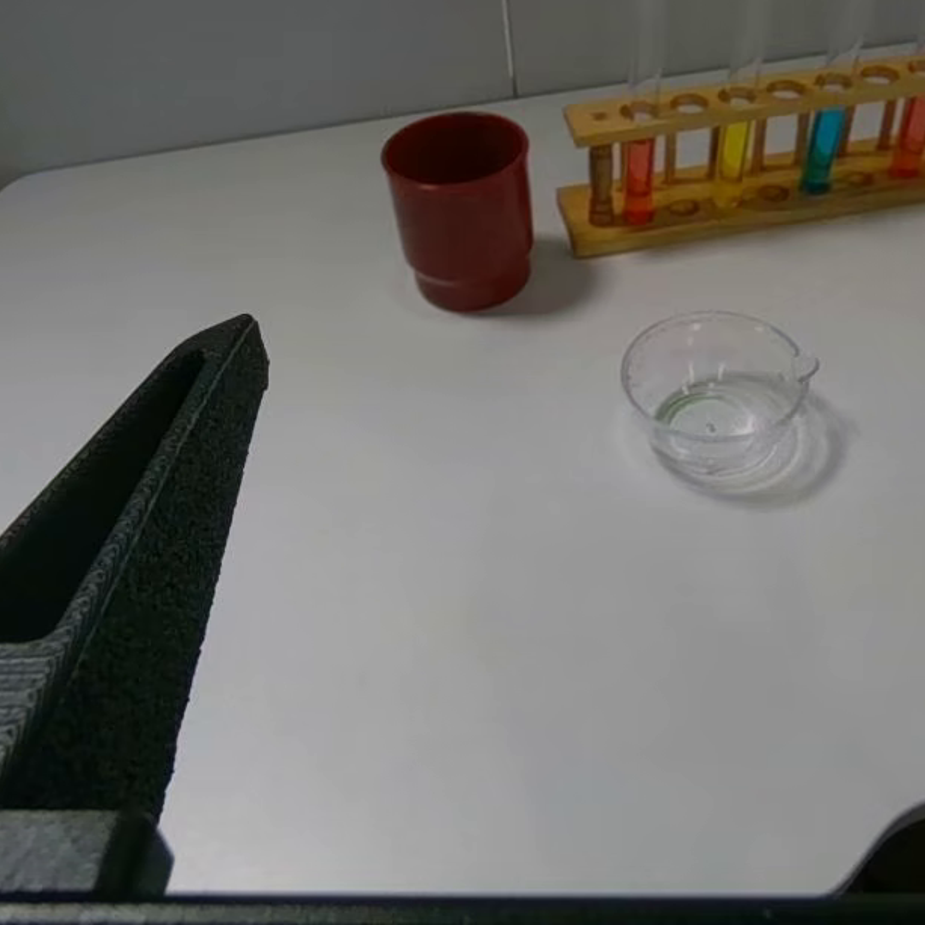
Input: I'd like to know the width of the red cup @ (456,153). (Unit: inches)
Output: It measures about 2.9 inches.
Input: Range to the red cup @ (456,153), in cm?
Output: Approximately 56.6 centimeters.
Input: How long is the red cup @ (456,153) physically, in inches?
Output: 4.4 inches or so.
